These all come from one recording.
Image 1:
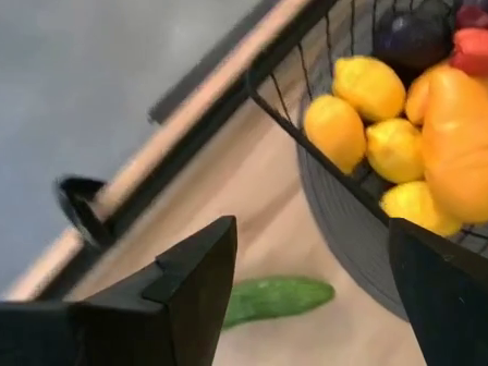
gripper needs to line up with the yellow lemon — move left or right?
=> Right.
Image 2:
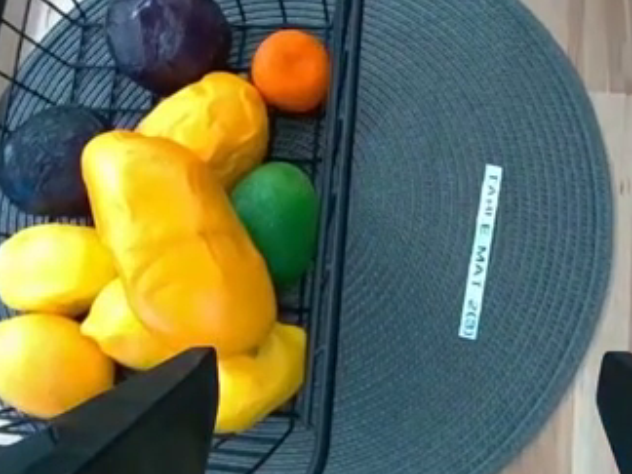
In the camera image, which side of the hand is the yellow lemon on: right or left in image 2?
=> Left.
